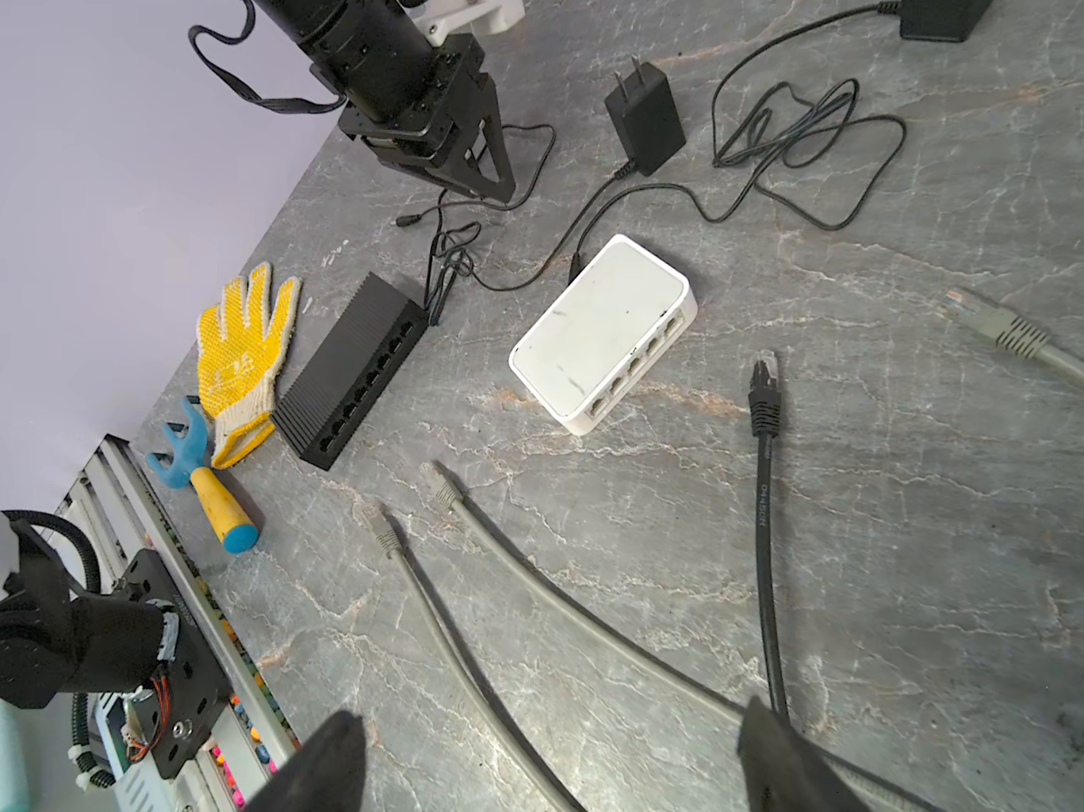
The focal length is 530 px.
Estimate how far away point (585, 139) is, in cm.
41.0
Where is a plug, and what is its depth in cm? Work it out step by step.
Position in the image: (641, 105)
Edges: (616, 127), (674, 102)
Size in the image = √((674 − 616)² + (127 − 102)²) = 63 px
Physical size ≈ 4.0 cm
Distance from the camera = focal length × physical size ÷ size in the image = 530 × 4.0 ÷ 63 = 33.7 cm
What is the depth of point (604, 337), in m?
0.31
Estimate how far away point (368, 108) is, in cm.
31.9
